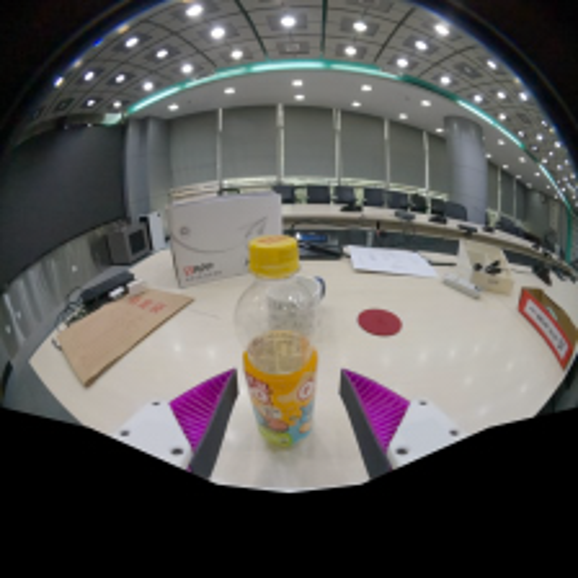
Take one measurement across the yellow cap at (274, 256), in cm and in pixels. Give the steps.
Physical size ≈ 2.8 cm
Opposite edges: (249, 256), (298, 256)
Apparent size = 298 − 249 = 49 px
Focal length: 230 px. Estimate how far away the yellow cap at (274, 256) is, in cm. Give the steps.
Distance from the camera = focal length × physical size / apparent size = 230 × 2.8 / 49 = 13.1 cm
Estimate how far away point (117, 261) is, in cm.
305.0
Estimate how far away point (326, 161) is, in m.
4.623
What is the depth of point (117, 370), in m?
0.281
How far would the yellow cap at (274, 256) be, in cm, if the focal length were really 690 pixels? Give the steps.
Distance from the camera = focal length × physical size / apparent size = 690 × 2.8 / 49 = 39.4 cm
